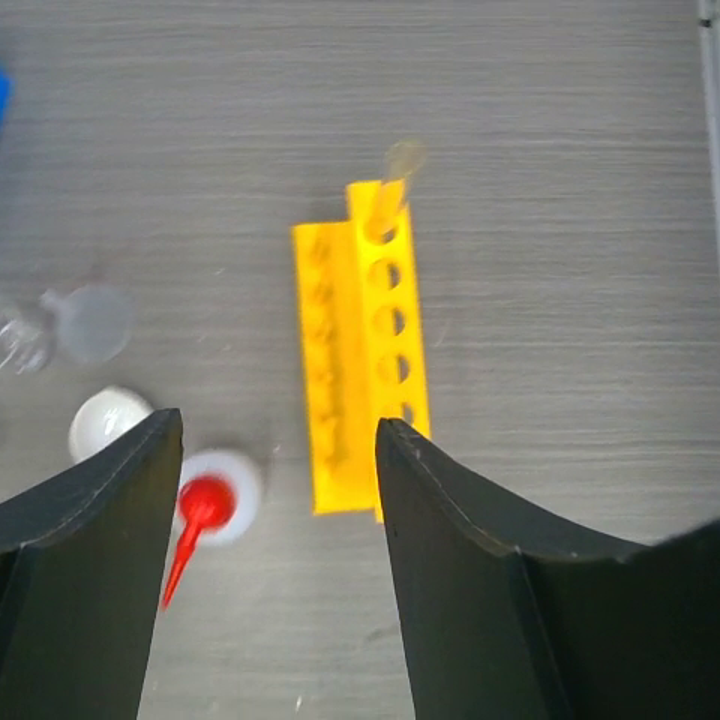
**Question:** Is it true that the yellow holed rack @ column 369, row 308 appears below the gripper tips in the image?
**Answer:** No

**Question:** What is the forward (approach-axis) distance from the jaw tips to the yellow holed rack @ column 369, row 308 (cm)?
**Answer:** 19.7 centimetres

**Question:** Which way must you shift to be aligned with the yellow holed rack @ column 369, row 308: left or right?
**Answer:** Right

